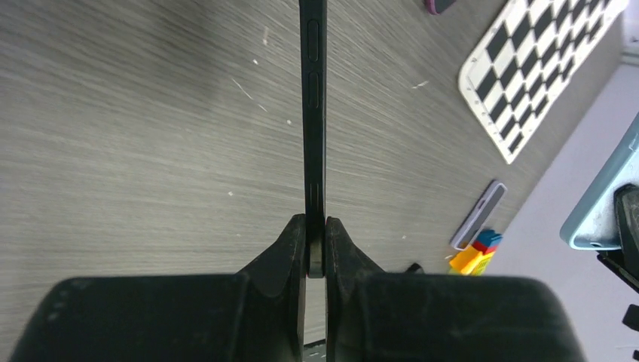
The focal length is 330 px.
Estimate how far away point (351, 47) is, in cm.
26.0
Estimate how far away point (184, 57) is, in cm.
19.1
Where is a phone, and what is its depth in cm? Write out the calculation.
Location: (469, 230)
Edges: (456, 248), (501, 182)
Size in pixels = √((501 - 456)² + (248 - 182)²) = 80 px
Actual size ≈ 15.3 cm
Depth = focal length · actual size / size in pixels = 330 · 15.3 / 80 = 63.1 cm
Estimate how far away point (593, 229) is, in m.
0.242
